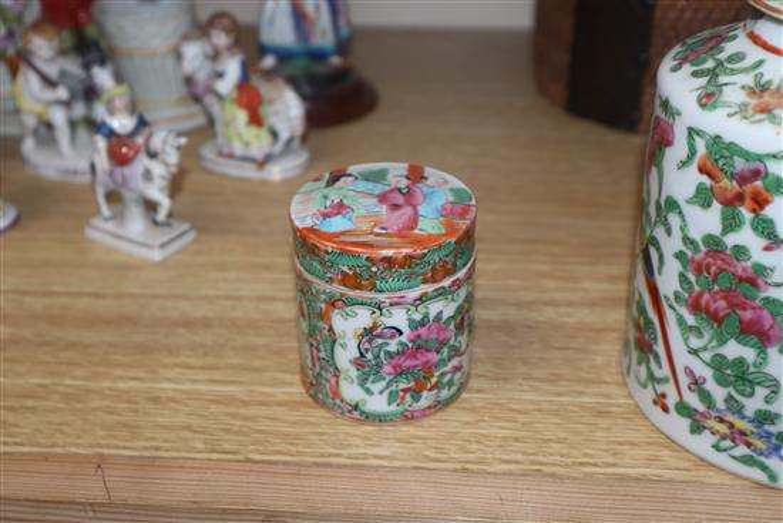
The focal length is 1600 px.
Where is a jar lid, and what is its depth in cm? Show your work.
Pixel: (383, 227)
Edge pixels: (293, 228), (473, 224)
Size in pixels = √((473 - 293)² + (228 - 224)²) = 180 px
Actual size ≈ 6.6 cm
Depth = focal length × actual size / size in pixels = 1600 × 6.6 / 180 = 58.7 cm
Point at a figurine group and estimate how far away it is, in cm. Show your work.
Pixel: (244, 107)
Edge pixels: (204, 29), (281, 178)
Size in pixels = √((281 - 204)² + (178 - 29)²) = 168 px
Actual size ≈ 8.2 cm
Depth = focal length × actual size / size in pixels = 1600 × 8.2 / 168 = 78.1 cm
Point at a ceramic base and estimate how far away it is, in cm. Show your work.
Pixel: (141, 240)
Edge pixels: (84, 232), (191, 241)
Size in pixels = √((191 - 84)² + (241 - 232)²) = 107 px
Actual size ≈ 4.9 cm
Depth = focal length × actual size / size in pixels = 1600 × 4.9 / 107 = 73.3 cm
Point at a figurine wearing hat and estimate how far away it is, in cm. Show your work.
Pixel: (120, 138)
Edge pixels: (120, 84), (123, 188)
Size in pixels = √((123 - 120)² + (188 - 84)²) = 104 px
Actual size ≈ 4.6 cm
Depth = focal length × actual size / size in pixels = 1600 × 4.6 / 104 = 70.8 cm
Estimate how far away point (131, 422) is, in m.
0.627
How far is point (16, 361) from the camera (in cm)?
65.8
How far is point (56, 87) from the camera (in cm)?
76.6
